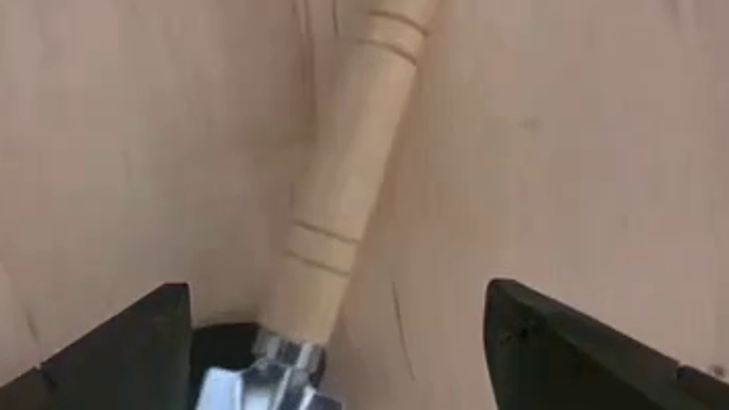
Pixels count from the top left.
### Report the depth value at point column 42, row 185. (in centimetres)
17 centimetres

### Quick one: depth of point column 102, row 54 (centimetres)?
17 centimetres

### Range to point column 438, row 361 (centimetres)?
18 centimetres

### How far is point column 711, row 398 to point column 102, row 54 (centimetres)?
15 centimetres

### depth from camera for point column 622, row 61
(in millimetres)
171 millimetres

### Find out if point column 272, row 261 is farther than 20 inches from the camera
Nope

